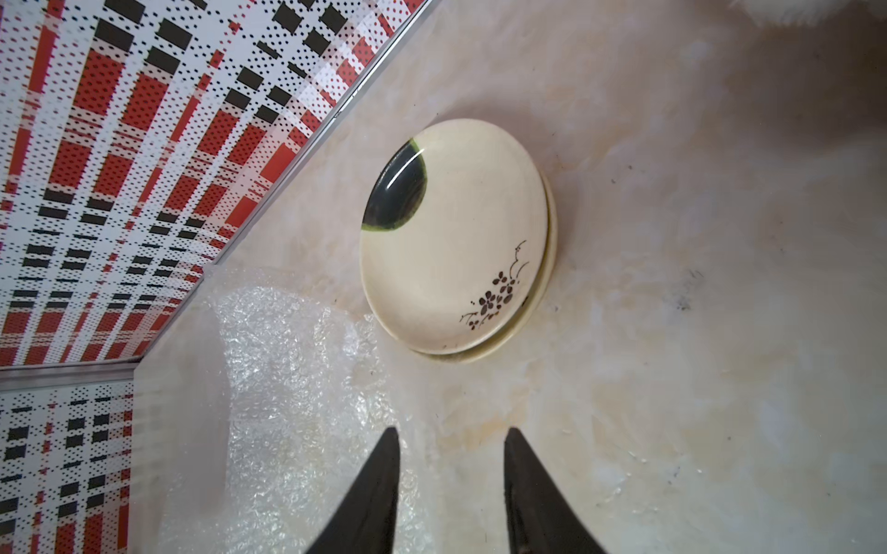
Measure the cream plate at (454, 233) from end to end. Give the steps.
True size ≈ 15.5 cm
Edge pixels: (437, 353), (470, 119)
Apparent size = √((470 − 437)² + (353 − 119)²) = 236 px
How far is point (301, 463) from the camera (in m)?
0.302
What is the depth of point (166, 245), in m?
0.498
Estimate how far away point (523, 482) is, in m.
0.076
